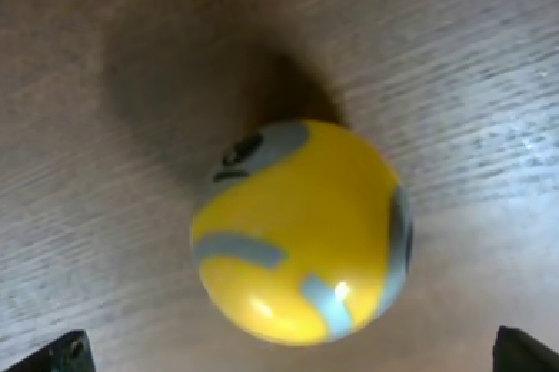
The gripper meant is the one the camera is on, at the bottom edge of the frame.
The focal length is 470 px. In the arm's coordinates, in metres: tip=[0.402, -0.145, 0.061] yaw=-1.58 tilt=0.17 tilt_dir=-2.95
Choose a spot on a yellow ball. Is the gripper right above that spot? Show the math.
Yellow ball: at (298, 229)
Spot straight below the gripper: (279, 317)
Error right in the image ≈ 0.004 m
Error up in the image ≈ 0.019 m
Image right, in the arm's axes = (cos(yaw), sin(yaw)) = (cos(-1.58), sin(-1.58)) = (-0.009, -1.000)
Image up, in the arm's axes = (-sin(yaw), cos(yaw)) = (1.000, -0.009)
Move = error right × image right + error up × image up = 0.004 × (-0.009, -1.000) + 0.019 × (1.000, -0.009) = (0.019, -0.004) m
Target = tip + move = (0.402, -0.145) + (0.019, -0.004) = (0.421, -0.149) m
Length of the move = √(0.019² + (-0.004)²) = 0.019 m
Lined up (within 0.02 m)? 0.019 < 0.02, so yes
